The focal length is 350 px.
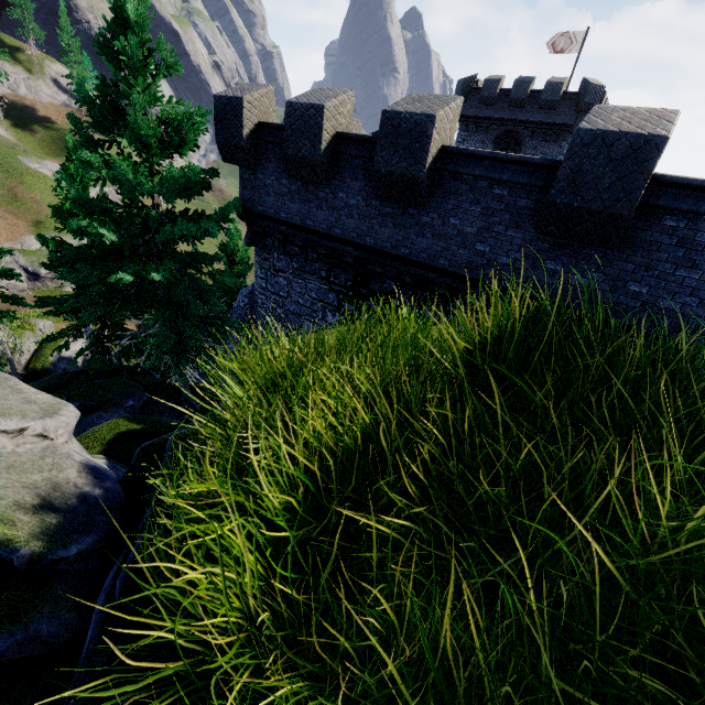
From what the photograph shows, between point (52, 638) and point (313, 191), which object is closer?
point (52, 638)

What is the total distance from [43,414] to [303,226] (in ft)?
27.8

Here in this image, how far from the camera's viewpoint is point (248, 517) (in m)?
1.81

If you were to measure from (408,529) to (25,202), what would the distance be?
56.0m

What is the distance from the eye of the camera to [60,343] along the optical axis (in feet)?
72.3

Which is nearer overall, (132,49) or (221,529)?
(221,529)

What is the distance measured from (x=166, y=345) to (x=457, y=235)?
8.38 metres

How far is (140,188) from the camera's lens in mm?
9055

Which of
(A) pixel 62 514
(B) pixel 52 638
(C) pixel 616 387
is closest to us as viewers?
(C) pixel 616 387

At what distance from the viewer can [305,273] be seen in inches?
479

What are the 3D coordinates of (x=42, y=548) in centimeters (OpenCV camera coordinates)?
(-257, 162, 292)

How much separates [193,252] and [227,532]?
1436cm

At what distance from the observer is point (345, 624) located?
1.33 metres

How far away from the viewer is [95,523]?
3.45 meters

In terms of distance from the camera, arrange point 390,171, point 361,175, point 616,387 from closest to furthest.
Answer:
point 616,387, point 390,171, point 361,175

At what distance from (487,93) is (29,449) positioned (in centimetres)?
3880

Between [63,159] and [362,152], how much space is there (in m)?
66.5

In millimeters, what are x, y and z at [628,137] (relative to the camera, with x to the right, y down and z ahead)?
(4483, -3499, 5727)

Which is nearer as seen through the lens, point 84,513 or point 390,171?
point 84,513

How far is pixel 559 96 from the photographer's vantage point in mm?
27969

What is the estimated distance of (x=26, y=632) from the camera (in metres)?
2.59

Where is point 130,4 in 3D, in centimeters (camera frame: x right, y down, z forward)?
(-508, -796, 807)

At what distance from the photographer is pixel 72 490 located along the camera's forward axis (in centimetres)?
355
